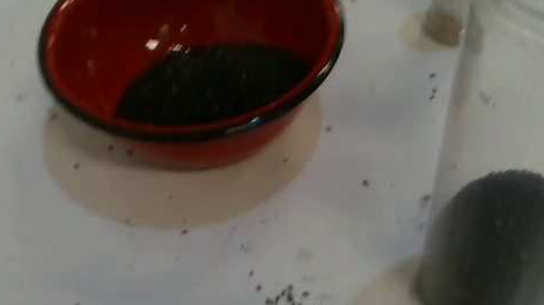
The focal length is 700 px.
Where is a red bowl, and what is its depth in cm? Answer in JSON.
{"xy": [114, 25], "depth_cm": 39.9}
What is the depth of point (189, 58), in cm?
39.3
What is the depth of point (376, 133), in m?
0.40
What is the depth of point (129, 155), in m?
0.40
